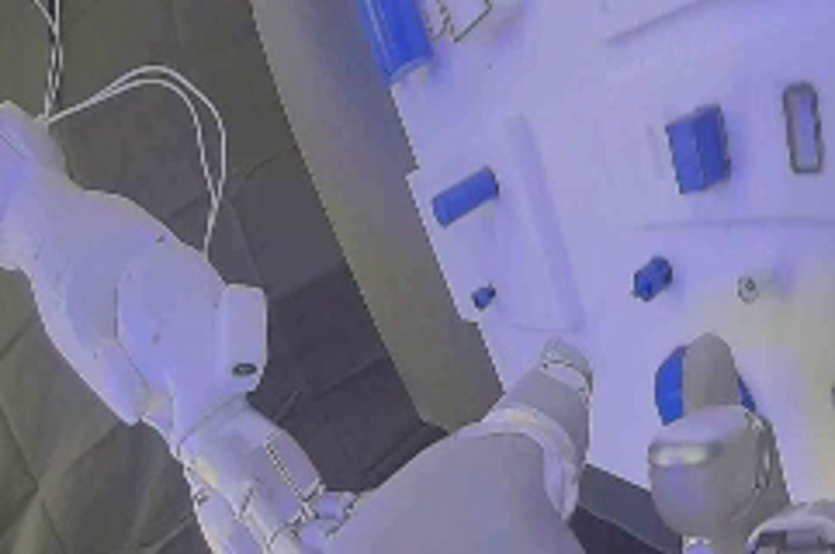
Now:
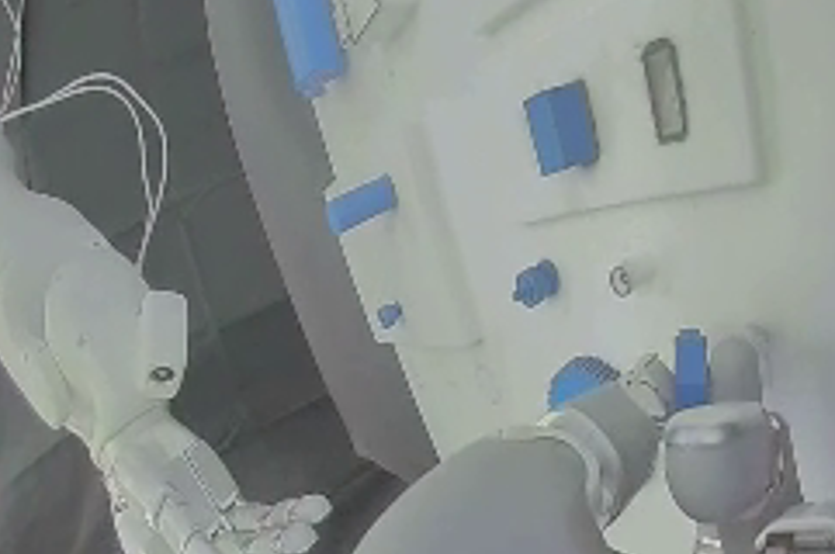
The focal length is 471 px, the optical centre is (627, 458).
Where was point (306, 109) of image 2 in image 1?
[382, 93]
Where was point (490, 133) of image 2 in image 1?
[610, 139]
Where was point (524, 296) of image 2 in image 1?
[642, 291]
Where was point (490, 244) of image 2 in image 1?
[600, 239]
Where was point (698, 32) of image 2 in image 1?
out of view
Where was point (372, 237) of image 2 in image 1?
[471, 226]
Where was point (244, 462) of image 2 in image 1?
[302, 430]
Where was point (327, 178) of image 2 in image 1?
[408, 162]
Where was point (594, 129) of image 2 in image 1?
[726, 150]
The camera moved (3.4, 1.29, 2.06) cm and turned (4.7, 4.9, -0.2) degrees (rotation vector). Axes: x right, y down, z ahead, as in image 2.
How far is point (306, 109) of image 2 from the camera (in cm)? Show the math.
Same point in image 1: (382, 93)
Lens distortion: too large to triangulate
Estimated depth ~ 29.3 cm
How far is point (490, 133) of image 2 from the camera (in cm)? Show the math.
Same point in image 1: (610, 139)
Lens distortion: too large to triangulate
Estimated depth ~ 17.7 cm
